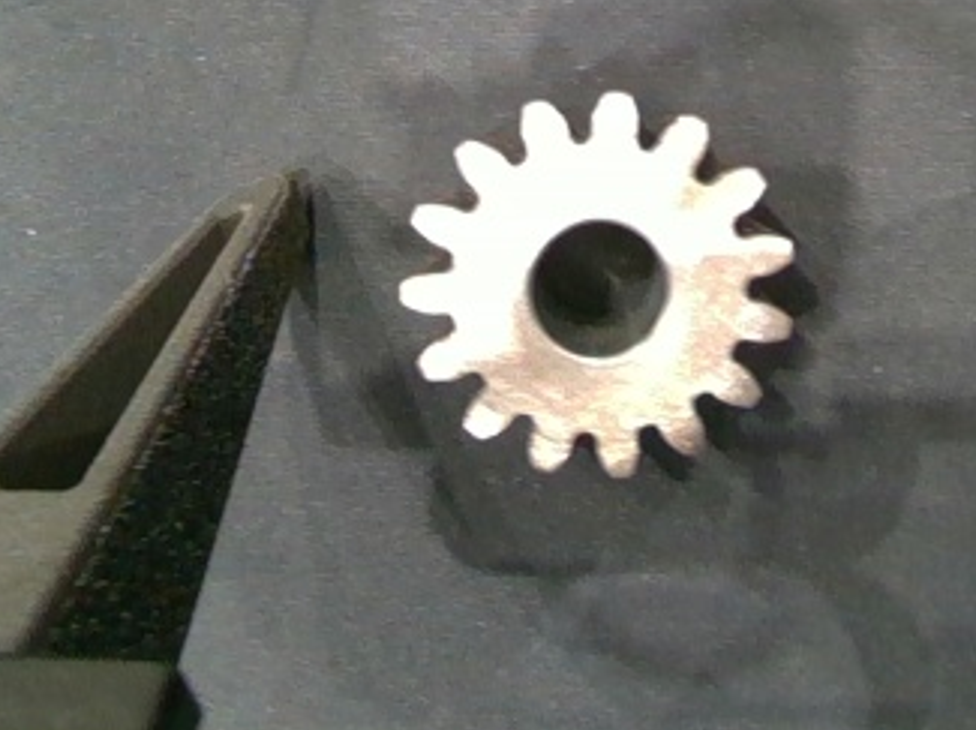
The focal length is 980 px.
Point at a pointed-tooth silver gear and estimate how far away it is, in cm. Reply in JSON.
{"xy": [587, 181], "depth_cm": 10.7}
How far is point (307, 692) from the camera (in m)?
0.139
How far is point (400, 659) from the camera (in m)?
0.139
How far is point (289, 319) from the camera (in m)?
0.131
